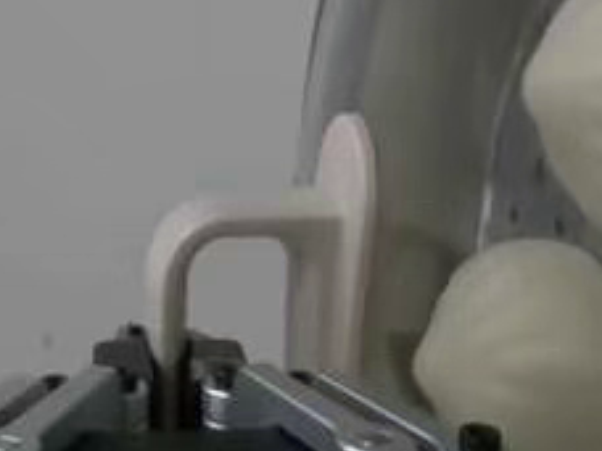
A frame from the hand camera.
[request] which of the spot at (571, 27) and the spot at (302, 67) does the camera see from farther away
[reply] The spot at (302, 67)
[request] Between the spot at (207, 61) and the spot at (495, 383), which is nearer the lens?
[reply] The spot at (495, 383)
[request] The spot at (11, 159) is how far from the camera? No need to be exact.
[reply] Around 0.46 metres
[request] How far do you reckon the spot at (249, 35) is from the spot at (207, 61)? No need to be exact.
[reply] Around 0.03 metres
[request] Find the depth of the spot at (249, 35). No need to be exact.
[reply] Around 0.48 metres
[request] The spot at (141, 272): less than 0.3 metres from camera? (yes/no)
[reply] No
